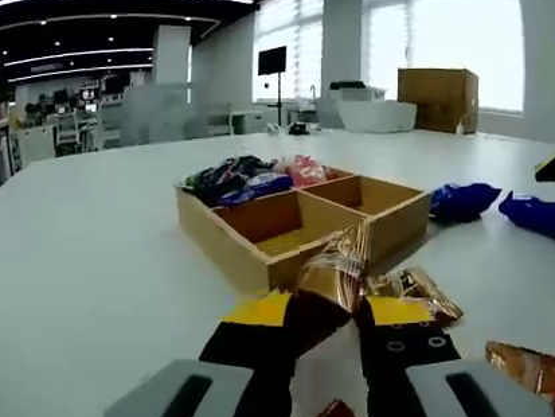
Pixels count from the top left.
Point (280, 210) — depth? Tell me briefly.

The camera is separated from point (280, 210) by 28.6cm.

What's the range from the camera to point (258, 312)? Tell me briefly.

The range from the camera to point (258, 312) is 9.8cm.

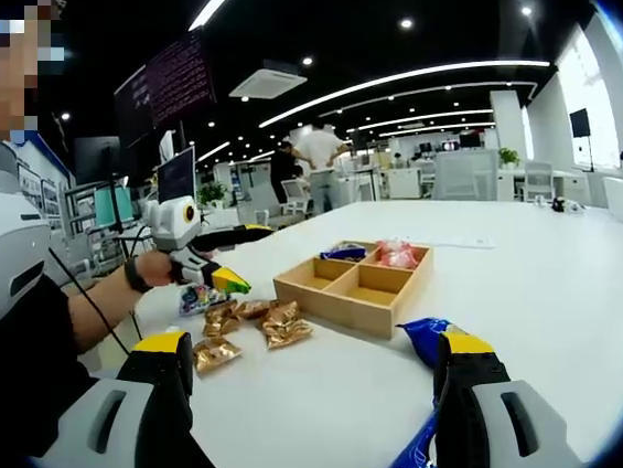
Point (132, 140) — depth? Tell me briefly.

The camera is separated from point (132, 140) by 74.9cm.

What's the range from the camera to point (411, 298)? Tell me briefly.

The range from the camera to point (411, 298) is 29.9cm.

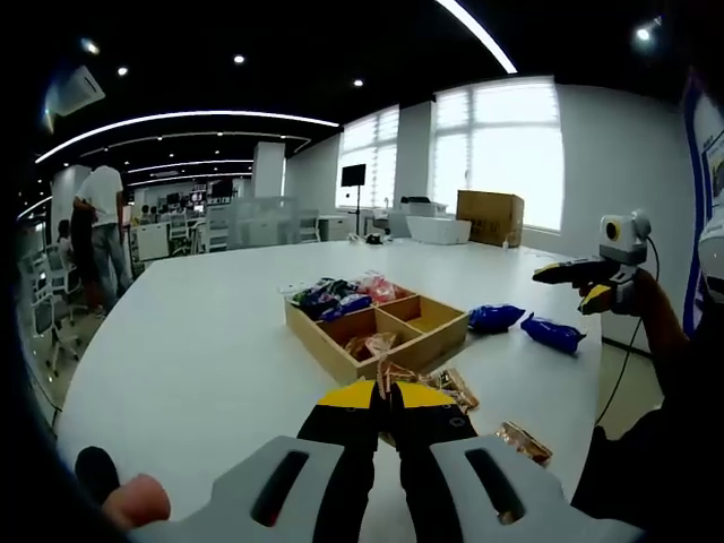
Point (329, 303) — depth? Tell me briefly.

The camera is separated from point (329, 303) by 31.0cm.

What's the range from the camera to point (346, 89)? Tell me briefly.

The range from the camera to point (346, 89) is 308.5cm.

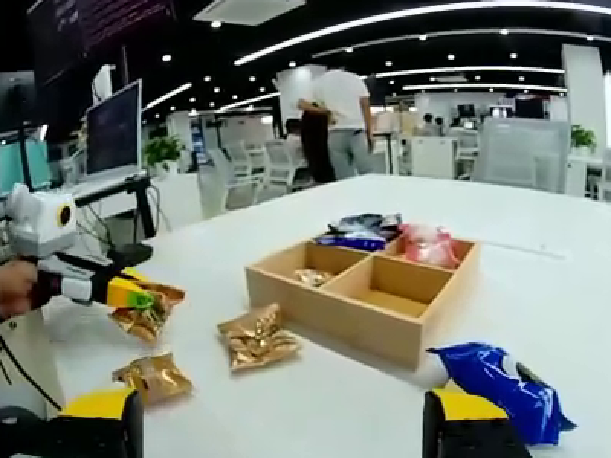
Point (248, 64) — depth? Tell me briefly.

The camera is separated from point (248, 64) by 492.3cm.

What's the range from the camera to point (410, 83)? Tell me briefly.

The range from the camera to point (410, 83) is 535.2cm.

